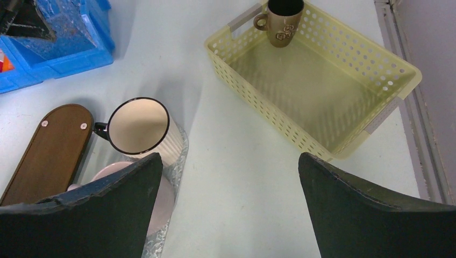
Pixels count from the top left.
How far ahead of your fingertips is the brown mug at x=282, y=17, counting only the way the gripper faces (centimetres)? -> 33.2
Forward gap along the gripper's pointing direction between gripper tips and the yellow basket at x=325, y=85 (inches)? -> 10.4
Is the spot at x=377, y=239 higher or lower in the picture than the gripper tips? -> lower
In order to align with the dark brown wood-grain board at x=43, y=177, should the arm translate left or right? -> left
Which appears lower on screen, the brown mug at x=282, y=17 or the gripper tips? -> the gripper tips
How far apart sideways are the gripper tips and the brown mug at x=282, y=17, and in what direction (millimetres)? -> 94 right
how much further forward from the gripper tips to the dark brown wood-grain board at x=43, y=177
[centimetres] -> 9.6
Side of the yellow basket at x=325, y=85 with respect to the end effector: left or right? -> right
